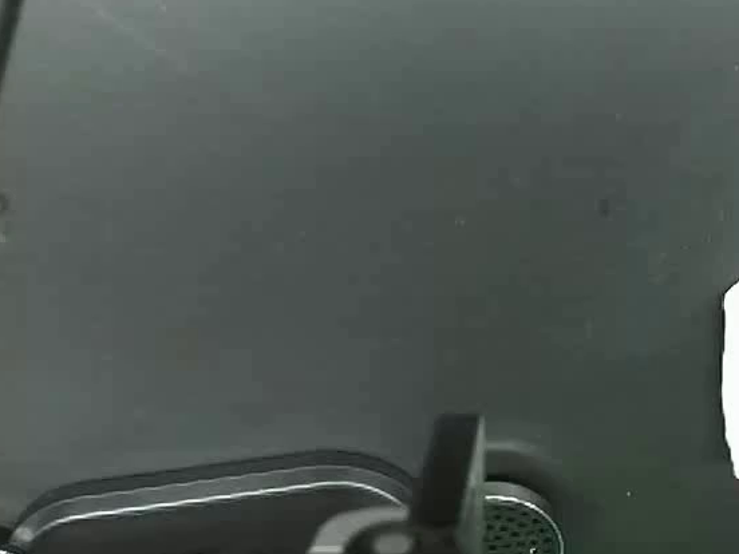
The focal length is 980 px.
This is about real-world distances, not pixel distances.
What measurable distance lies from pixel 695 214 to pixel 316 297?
219 mm

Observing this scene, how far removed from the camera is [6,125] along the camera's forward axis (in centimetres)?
54.2

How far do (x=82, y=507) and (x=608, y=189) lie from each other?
37.4cm

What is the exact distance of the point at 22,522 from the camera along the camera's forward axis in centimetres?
65.8

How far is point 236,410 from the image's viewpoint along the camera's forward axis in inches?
24.28

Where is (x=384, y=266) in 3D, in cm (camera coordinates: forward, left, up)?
(56.2, -1.0, 0.5)

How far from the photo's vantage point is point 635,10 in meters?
0.482

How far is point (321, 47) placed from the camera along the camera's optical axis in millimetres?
508

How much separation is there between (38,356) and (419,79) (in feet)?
0.904

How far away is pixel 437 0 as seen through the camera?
491 millimetres

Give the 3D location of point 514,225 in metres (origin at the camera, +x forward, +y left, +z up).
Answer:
(0.542, -0.080, 0.029)

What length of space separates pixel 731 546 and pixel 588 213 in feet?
0.915

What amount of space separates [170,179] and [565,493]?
1.011 feet

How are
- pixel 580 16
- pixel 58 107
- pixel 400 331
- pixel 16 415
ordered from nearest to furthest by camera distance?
pixel 580 16 < pixel 58 107 < pixel 400 331 < pixel 16 415

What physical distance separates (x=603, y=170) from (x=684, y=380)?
0.151 m

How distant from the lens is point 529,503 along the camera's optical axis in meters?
0.598

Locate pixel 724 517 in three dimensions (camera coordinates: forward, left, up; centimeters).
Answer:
(62.8, -23.9, -16.3)

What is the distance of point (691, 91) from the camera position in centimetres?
49.7

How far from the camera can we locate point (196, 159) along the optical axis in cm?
54.3

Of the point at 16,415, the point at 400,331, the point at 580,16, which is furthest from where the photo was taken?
the point at 16,415

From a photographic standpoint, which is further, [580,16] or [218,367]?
[218,367]

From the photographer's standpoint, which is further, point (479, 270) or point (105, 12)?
point (479, 270)

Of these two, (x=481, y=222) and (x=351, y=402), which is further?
(x=351, y=402)
